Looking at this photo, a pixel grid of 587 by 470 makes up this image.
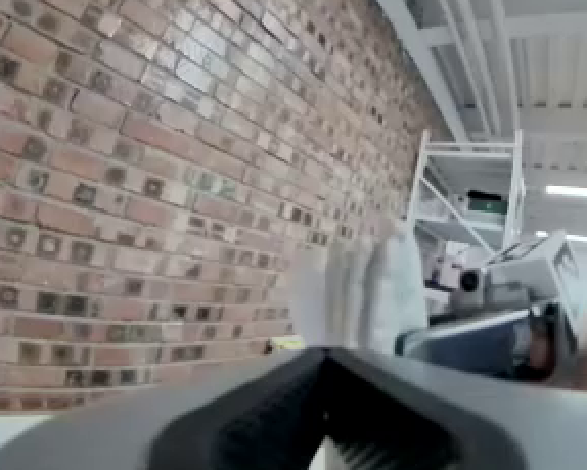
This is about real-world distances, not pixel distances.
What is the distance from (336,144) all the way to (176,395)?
1.161 meters

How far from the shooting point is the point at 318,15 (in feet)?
3.102

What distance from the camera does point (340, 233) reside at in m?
1.273

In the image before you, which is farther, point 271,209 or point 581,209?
point 581,209

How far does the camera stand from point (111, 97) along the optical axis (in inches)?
22.13

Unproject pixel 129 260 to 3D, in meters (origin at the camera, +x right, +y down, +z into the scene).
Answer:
(-0.374, 0.064, 0.667)

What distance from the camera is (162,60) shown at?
61.9 centimetres

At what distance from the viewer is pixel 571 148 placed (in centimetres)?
230.2

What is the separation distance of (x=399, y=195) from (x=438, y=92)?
864mm

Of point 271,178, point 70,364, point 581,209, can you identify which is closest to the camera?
point 70,364

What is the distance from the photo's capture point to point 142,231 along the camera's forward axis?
2.226 ft

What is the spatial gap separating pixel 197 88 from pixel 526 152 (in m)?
3.396

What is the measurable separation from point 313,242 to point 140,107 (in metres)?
0.752

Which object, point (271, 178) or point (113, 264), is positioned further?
point (271, 178)

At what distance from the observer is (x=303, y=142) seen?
1.019m

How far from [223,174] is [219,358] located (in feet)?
1.819

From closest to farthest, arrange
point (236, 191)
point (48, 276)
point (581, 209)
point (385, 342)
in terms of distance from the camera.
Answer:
point (385, 342) → point (48, 276) → point (236, 191) → point (581, 209)

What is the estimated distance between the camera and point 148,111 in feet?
2.063

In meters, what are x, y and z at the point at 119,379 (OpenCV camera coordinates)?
(-0.427, 0.364, 0.686)

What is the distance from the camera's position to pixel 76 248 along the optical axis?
0.574 m

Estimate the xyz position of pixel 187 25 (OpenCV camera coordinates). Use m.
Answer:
(-0.267, -0.509, 0.636)

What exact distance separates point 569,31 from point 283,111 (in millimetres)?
1584
